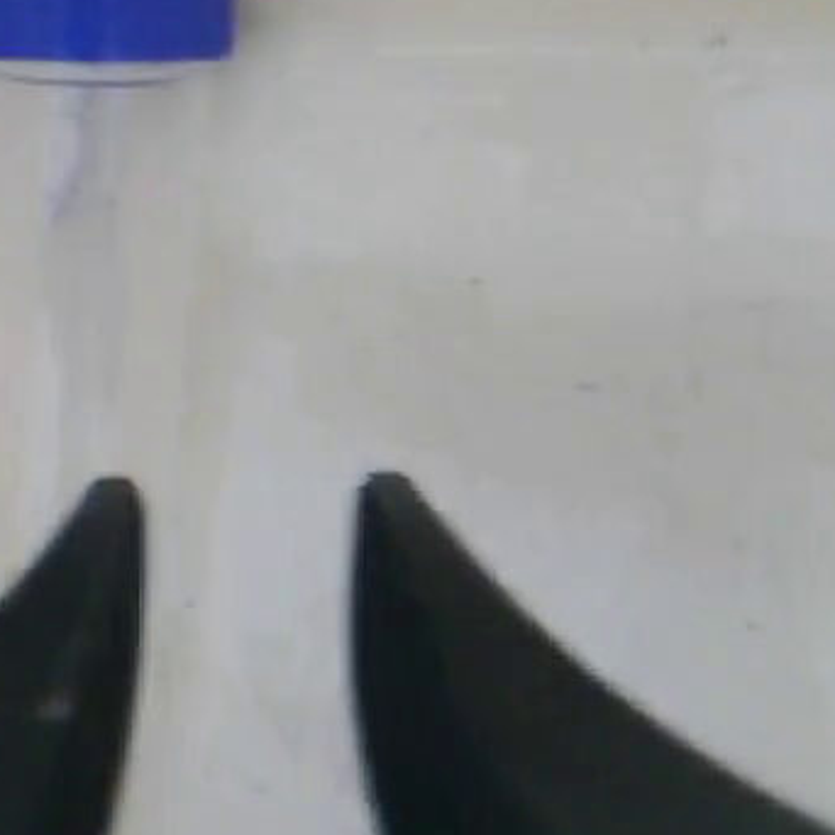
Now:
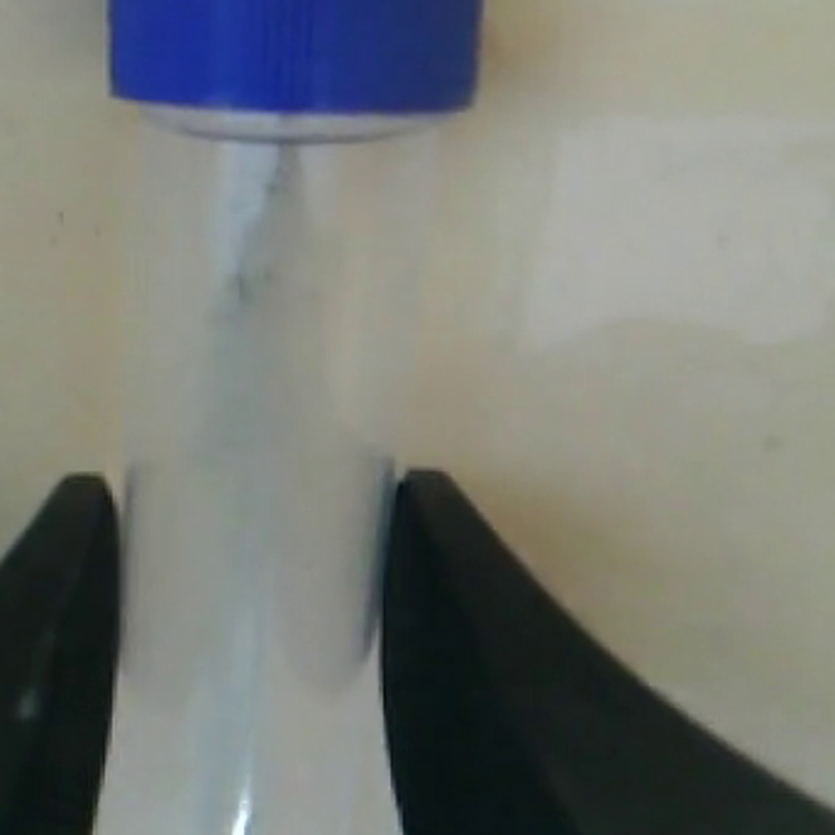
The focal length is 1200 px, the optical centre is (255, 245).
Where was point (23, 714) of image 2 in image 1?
on the gripper
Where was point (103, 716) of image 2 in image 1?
on the gripper
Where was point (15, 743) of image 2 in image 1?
on the gripper
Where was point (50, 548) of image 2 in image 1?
on the gripper
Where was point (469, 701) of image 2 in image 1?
on the gripper
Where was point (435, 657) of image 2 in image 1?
on the gripper
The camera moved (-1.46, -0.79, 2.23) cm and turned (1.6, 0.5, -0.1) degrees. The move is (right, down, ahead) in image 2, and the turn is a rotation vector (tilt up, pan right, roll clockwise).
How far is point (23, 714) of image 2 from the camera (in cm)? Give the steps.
Match in image 1: it moves with the camera, so can't triangulate
Depth by eye: about 7.7 cm
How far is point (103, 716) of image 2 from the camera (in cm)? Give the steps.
Match in image 1: it moves with the camera, so can't triangulate
Depth by eye: about 10.5 cm
